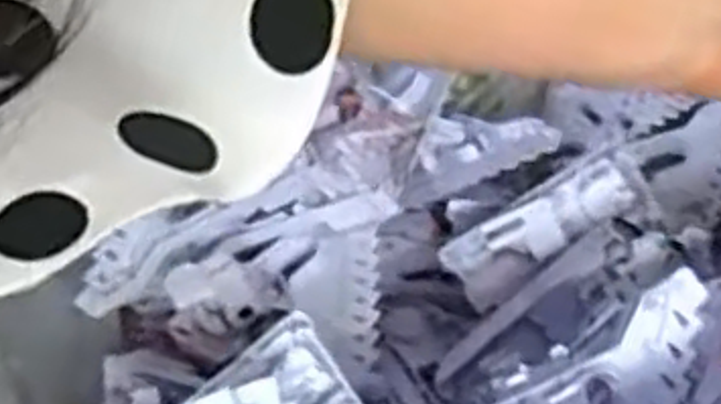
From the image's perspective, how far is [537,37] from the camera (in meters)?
0.434

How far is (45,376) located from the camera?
695 millimetres

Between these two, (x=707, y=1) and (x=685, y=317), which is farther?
(x=685, y=317)

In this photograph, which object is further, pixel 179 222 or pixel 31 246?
pixel 179 222

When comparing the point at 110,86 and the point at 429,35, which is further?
the point at 429,35

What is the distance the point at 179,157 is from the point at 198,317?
0.315 m

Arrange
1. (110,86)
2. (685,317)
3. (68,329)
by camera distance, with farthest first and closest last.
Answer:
(68,329) > (685,317) > (110,86)

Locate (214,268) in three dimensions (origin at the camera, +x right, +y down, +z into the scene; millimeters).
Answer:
(-84, 39, 718)

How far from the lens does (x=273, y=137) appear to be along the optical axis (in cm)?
39.6

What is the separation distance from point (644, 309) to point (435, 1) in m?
0.203

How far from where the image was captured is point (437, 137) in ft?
2.783

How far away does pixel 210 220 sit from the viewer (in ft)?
2.390

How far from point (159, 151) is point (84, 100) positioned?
1.45 inches

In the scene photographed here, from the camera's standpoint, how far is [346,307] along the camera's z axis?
0.698 m

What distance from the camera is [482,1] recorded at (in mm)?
422

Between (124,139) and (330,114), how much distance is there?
0.396m

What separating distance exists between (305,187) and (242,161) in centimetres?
32.9

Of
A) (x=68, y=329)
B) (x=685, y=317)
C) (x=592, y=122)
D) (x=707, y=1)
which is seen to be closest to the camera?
(x=707, y=1)

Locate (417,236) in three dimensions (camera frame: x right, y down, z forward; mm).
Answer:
(40, 24, 834)

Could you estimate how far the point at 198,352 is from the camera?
701 millimetres

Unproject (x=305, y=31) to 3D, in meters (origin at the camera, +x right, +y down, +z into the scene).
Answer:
(-0.017, -0.054, 0.385)

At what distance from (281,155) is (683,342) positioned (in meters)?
0.239

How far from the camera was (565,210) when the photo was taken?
28.85 inches
